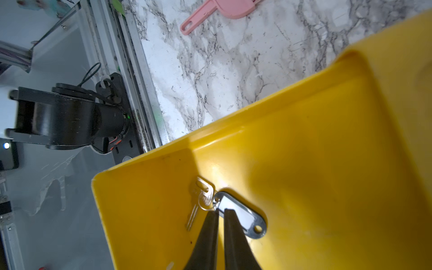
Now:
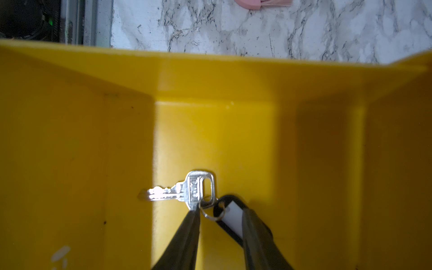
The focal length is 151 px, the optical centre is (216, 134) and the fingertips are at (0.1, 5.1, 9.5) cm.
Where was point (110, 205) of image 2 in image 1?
[189, 231]
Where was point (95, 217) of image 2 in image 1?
[182, 240]
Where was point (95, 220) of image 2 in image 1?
[183, 242]
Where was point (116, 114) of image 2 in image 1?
[172, 168]
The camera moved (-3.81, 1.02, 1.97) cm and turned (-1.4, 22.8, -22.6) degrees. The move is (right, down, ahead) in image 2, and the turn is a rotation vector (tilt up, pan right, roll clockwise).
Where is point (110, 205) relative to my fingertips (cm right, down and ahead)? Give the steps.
In image 1: (189, 231)
Lens distortion: small, but non-square pixels can throw off triangulation
Depth ≈ 10.2 cm
Right of the camera ≈ -7.2 cm
Down from the camera ≈ 4.5 cm
From the fingertips = (right, down, depth) - fingertips = (-7.2, 4.5, 10.2) - (0.1, 5.1, 9.5) = (-7.3, -0.6, 0.7) cm
Between the fingers? no
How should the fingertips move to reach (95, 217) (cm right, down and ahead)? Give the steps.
In image 1: (182, 240)
Lens distortion: small, but non-square pixels can throw off triangulation
Depth ≈ 9.3 cm
Right of the camera ≈ -7.5 cm
Down from the camera ≈ 4.8 cm
From the fingertips = (right, down, depth) - fingertips = (-7.5, 4.8, 9.3) - (0.1, 5.1, 9.5) = (-7.6, -0.3, -0.2) cm
Between the fingers? no
